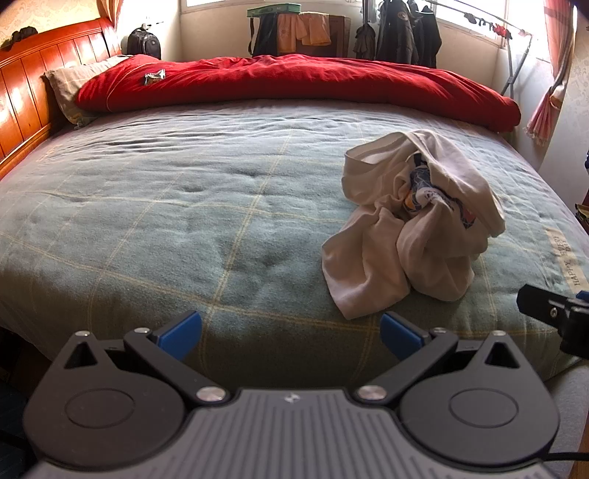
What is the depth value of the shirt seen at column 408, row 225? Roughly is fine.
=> 25 centimetres
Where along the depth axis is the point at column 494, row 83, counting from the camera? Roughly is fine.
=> 189 centimetres
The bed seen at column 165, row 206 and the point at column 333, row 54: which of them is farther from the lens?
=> the point at column 333, row 54
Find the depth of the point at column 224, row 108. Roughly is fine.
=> 74 centimetres
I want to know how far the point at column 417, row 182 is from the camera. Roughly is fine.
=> 24 centimetres
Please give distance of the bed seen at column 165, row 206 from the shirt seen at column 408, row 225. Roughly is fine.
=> 32 centimetres
